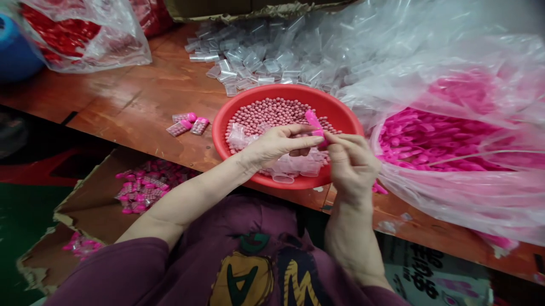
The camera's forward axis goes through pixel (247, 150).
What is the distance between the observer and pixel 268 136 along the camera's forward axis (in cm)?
21.0

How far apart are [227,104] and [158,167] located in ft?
2.031

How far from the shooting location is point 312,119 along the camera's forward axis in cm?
20.4

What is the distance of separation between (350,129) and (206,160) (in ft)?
1.241

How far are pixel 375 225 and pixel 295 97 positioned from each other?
1.597 ft

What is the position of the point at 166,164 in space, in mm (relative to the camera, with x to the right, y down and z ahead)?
(-417, 94, 695)

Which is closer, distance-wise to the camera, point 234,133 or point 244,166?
point 244,166

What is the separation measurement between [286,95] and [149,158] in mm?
732

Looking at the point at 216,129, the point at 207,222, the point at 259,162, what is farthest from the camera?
the point at 207,222

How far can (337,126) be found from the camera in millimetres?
343

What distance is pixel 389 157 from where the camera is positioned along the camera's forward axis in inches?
14.16

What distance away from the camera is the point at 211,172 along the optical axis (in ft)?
0.737

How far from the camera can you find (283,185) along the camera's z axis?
256 mm

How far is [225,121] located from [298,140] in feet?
0.647

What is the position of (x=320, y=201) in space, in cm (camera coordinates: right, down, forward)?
(19.6, 17.9, 35.9)

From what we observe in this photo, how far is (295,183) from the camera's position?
0.870ft

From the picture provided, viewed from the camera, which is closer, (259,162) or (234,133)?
(259,162)

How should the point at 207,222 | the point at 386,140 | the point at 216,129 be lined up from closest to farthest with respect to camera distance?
the point at 216,129 → the point at 207,222 → the point at 386,140

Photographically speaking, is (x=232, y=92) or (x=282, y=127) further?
(x=232, y=92)

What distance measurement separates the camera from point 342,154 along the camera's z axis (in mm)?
189

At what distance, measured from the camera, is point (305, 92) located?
34.3cm

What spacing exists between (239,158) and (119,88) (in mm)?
585

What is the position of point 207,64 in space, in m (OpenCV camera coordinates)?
(-0.155, -0.438, 0.513)
